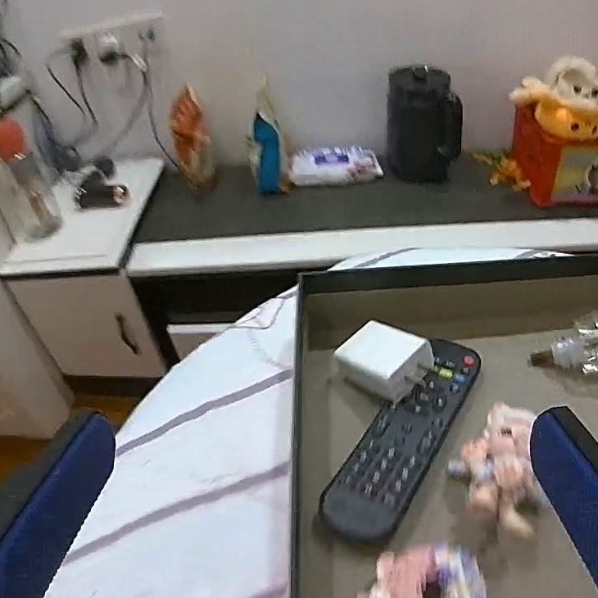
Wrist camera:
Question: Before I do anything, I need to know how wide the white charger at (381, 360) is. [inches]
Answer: 2.1 in

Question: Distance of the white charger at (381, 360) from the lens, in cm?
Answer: 29.8 cm

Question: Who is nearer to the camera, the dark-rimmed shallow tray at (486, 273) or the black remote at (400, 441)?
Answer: the black remote

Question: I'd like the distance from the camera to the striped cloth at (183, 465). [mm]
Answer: 288 mm

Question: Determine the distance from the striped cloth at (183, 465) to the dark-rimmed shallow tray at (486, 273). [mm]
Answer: 234 mm

